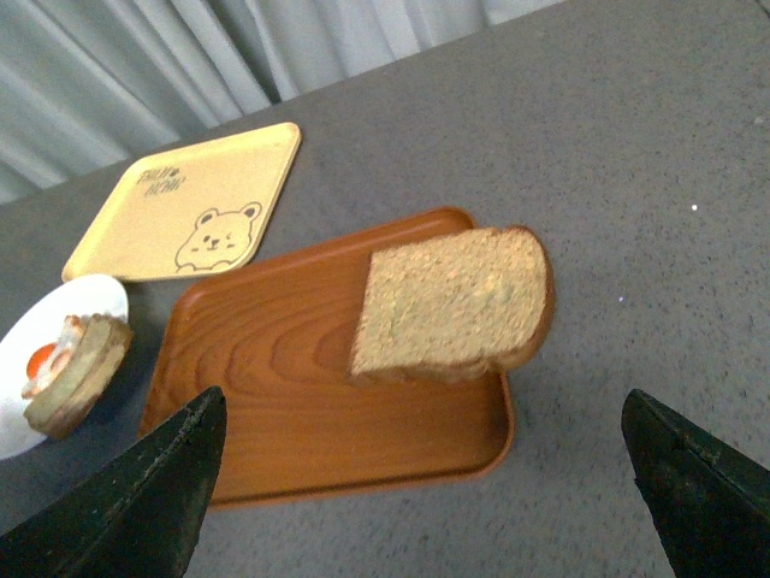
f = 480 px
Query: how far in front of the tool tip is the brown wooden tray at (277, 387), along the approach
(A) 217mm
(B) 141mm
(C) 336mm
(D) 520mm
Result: A
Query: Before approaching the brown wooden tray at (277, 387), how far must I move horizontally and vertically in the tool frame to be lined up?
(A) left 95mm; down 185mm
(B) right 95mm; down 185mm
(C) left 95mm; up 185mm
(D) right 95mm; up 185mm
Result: A
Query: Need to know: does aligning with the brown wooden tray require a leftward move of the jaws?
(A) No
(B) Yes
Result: B
